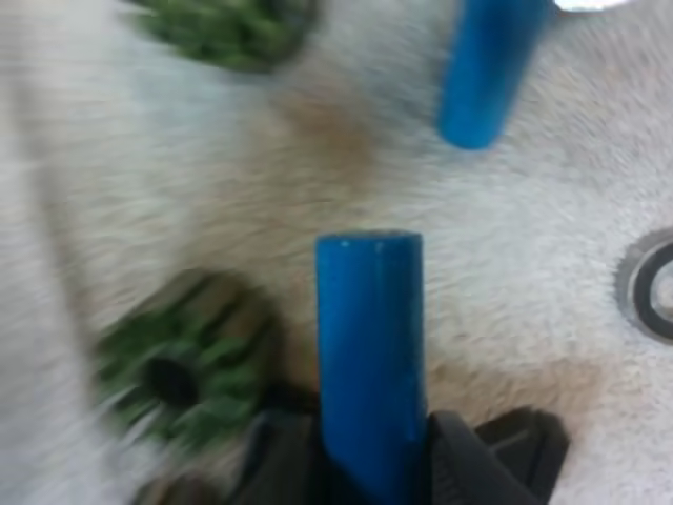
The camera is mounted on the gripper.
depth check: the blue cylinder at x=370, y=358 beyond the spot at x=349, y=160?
No.
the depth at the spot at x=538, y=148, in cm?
17 cm.
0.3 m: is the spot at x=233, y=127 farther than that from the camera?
No.
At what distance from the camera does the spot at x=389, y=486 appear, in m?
0.09 m.
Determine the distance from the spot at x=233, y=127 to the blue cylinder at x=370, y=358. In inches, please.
4 in.
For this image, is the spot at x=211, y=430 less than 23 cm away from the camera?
Yes.
